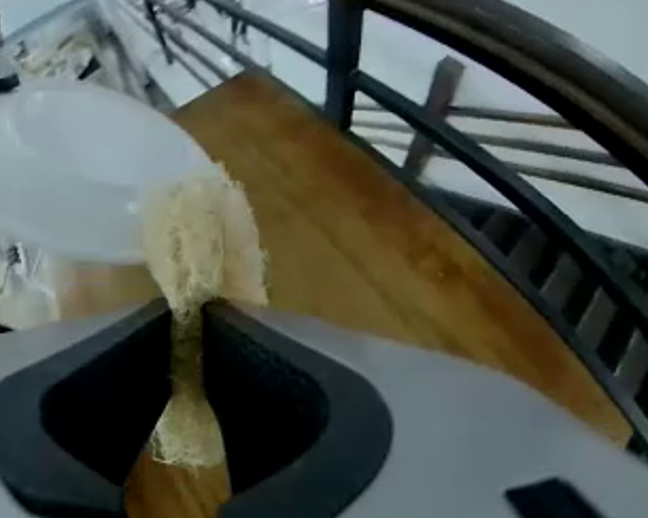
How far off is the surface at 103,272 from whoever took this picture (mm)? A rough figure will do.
Around 462mm
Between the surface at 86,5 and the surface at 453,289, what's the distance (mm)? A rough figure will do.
Around 1950mm
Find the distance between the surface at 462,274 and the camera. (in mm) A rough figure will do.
Around 518mm
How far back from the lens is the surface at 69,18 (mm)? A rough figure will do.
Around 957mm
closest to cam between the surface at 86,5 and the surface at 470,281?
The surface at 470,281
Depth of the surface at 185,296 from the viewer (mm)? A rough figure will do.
Around 103mm
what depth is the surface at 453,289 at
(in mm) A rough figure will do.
Around 511mm
